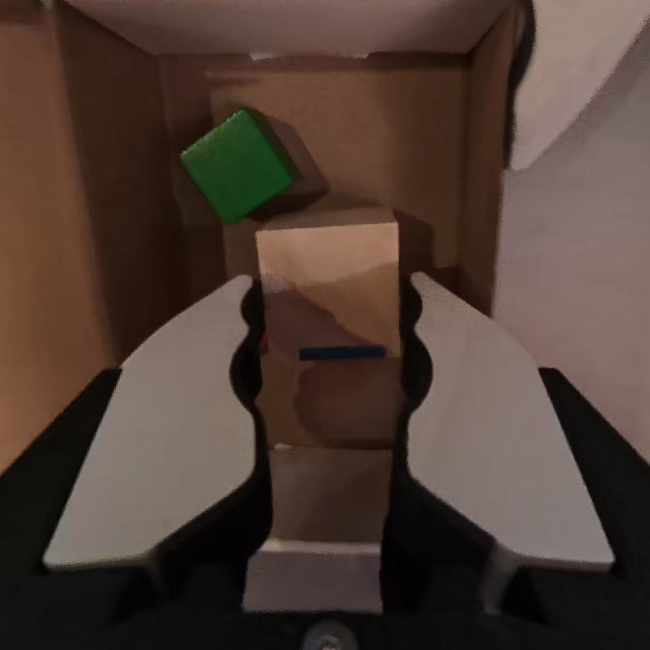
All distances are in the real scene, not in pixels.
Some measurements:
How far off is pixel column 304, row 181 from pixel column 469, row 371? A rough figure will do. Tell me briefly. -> About 0.10 meters, straight-line.
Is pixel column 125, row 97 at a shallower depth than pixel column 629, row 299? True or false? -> true
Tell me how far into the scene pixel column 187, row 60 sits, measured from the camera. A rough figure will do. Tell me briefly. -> 0.15 meters or so.
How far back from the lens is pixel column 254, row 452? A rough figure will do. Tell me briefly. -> I'd estimate 0.08 meters.
